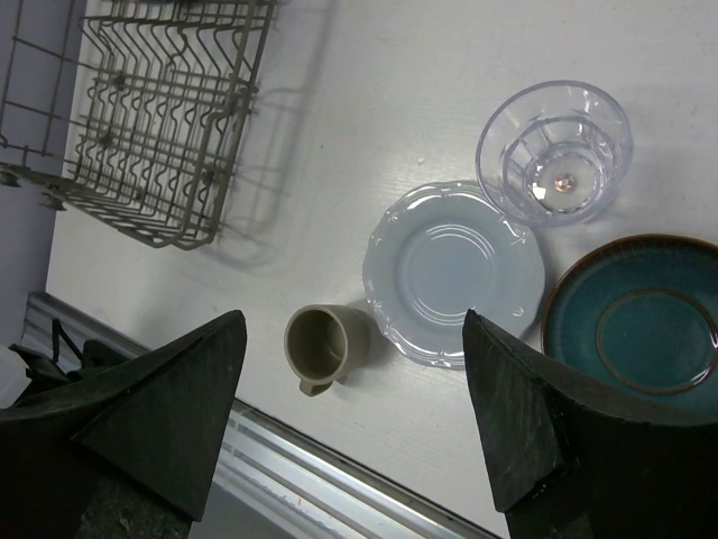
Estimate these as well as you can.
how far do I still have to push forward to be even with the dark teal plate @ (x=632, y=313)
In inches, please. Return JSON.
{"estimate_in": 3.4}
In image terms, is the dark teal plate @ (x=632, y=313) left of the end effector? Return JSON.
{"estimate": false}
